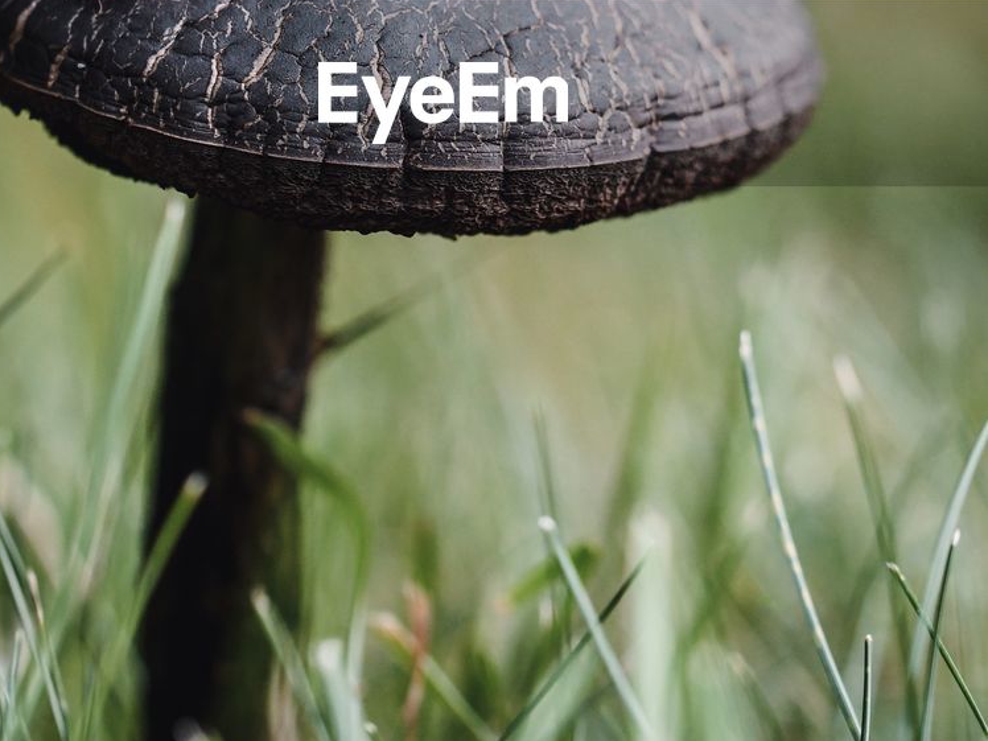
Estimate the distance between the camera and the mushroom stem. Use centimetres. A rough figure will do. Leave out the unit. 16
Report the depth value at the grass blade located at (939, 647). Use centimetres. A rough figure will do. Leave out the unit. 13
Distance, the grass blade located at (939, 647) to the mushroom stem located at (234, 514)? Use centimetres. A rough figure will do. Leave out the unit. 5
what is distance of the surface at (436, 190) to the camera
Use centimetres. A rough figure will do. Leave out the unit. 12
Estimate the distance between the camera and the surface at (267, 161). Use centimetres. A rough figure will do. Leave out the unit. 12
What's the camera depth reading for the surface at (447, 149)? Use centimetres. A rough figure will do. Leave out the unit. 12
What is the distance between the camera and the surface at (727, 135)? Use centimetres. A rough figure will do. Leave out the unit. 13
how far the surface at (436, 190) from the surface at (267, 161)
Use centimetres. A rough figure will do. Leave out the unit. 1
